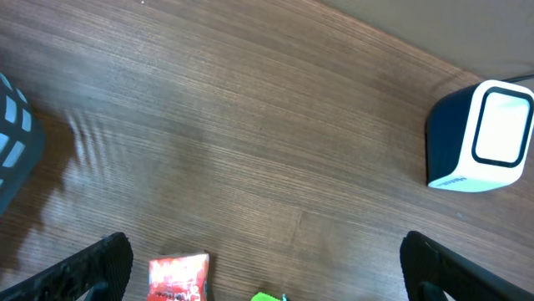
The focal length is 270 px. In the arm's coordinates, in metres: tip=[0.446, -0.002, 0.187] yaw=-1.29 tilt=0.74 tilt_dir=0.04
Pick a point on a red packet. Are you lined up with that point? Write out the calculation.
Red packet: pixel (178, 272)
Going straight down, the gripper lands at: (224, 229)
Offset right in the picture ≈ -0.041 m
Offset up in the picture ≈ -0.036 m
Picture right, in the arm's axes = (cos(yaw), sin(yaw)) = (cos(-1.29), sin(-1.29)) = (0.277, -0.961)
Picture up, in the arm's axes = (-sin(yaw), cos(yaw)) = (0.961, 0.277)
Move = offset right × picture right + offset up × picture up = -0.041 × (0.277, -0.961) + (-0.036) × (0.961, 0.277) = (-0.046, 0.029) m
New position = tip + move = (0.446, -0.002) + (-0.046, 0.029) = (0.400, 0.027) m
Distance to move = √((-0.046)² + 0.029²) = 0.054 m
Lined up (within 0.02 m)? 0.054 ≥ 0.02, so no
